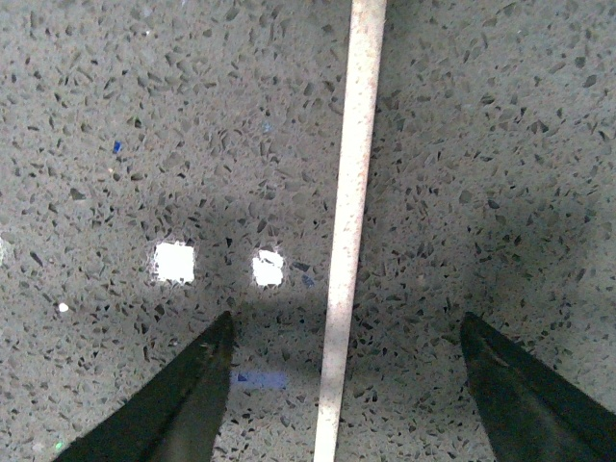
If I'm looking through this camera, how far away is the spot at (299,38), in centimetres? 8.6
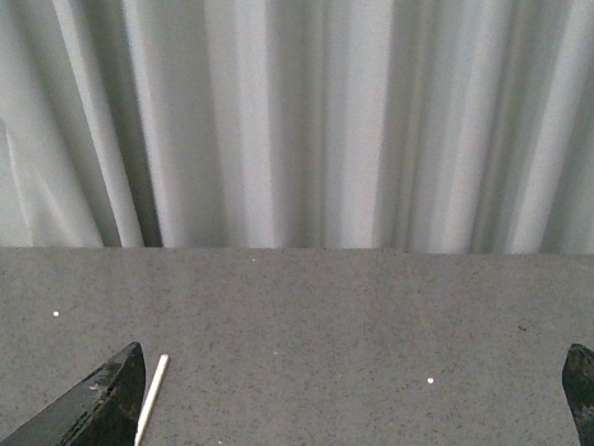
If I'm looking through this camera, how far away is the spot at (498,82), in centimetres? 58.2
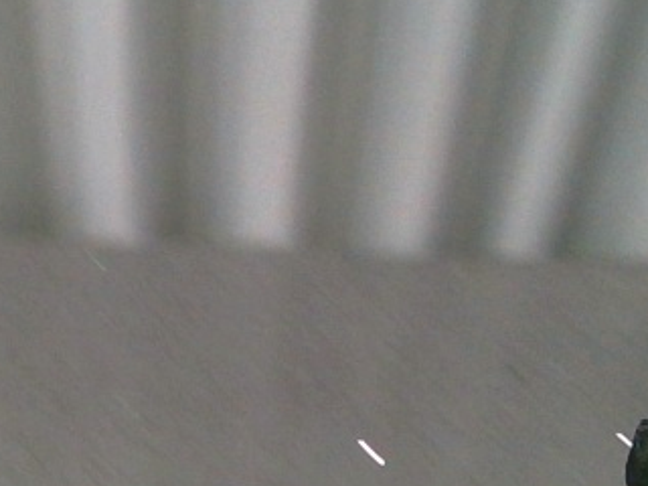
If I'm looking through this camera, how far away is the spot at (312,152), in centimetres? 66.1
